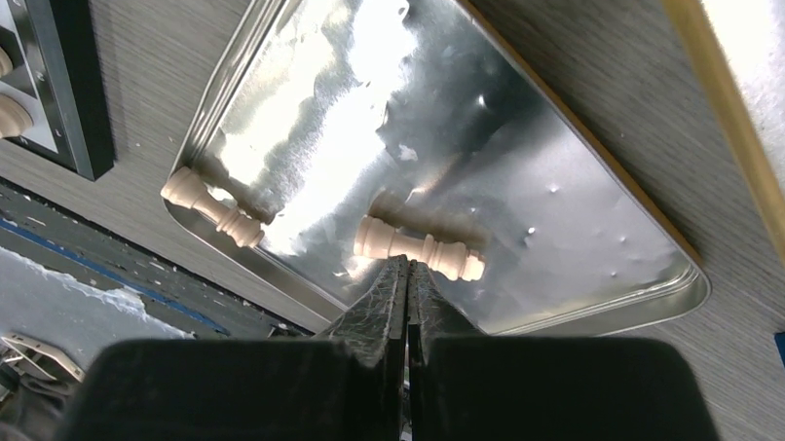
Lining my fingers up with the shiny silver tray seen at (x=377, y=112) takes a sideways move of 1.0 centimetres left.
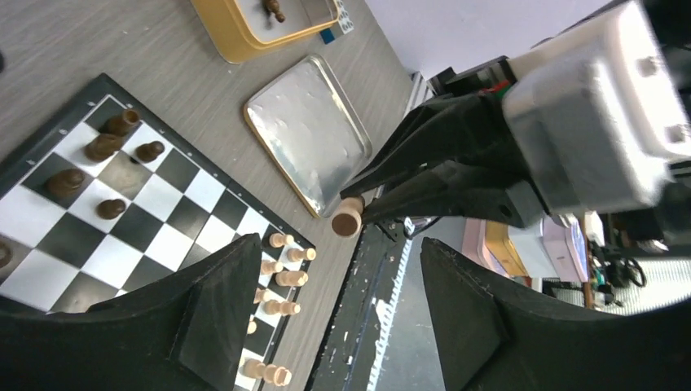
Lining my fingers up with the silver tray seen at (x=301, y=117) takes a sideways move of 5.6 centimetres left.
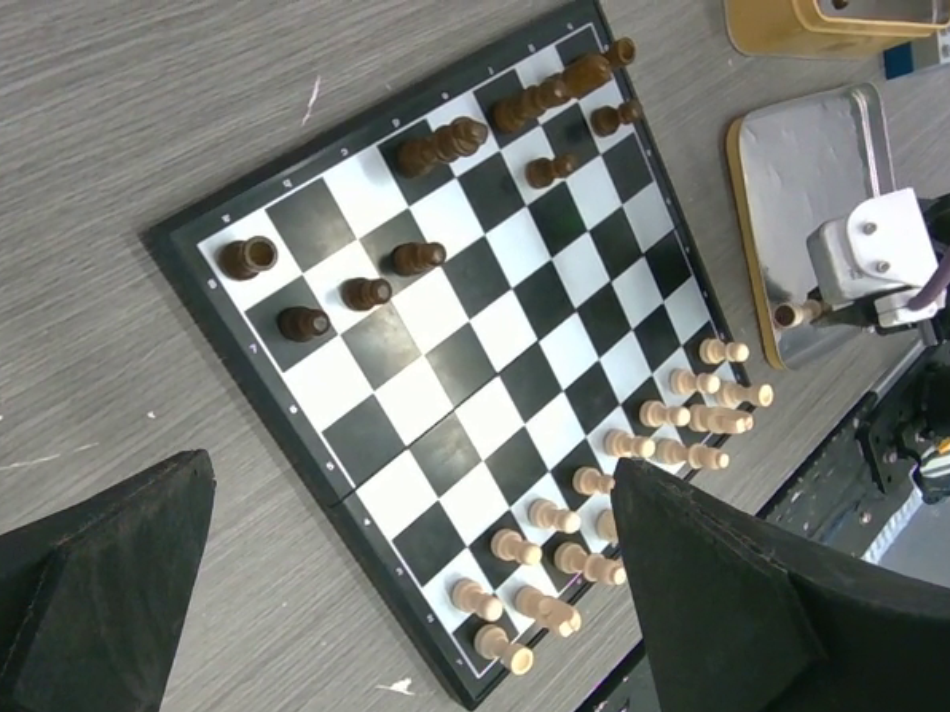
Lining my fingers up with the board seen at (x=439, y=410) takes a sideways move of 1.2 centimetres right.
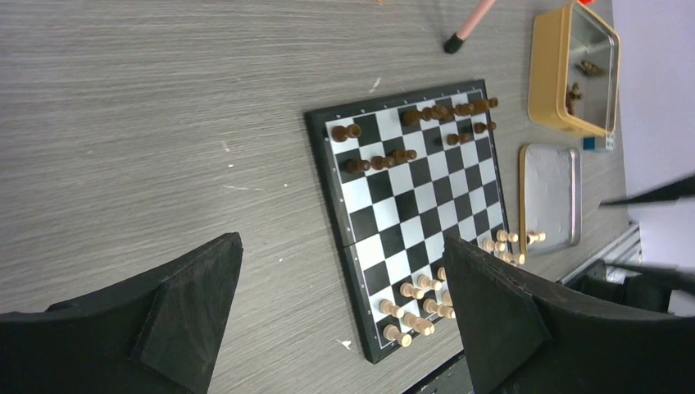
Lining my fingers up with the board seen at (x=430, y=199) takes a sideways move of 10.6 centimetres right.
